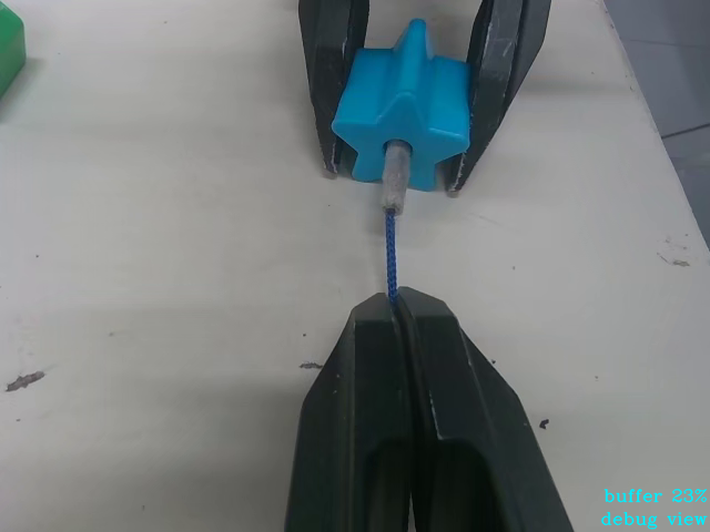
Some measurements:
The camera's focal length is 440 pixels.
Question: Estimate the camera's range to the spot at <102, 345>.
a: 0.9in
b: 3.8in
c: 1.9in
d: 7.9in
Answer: b

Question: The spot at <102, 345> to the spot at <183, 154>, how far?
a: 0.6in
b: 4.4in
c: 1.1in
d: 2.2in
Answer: d

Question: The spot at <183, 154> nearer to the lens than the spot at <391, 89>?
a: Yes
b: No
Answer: b

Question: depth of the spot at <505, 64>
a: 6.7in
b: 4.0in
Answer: b

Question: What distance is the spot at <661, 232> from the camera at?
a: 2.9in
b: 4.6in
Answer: b

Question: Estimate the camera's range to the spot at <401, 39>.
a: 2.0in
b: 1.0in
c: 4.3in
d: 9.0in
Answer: c

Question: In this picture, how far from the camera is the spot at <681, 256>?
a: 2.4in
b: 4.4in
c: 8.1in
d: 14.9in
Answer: b

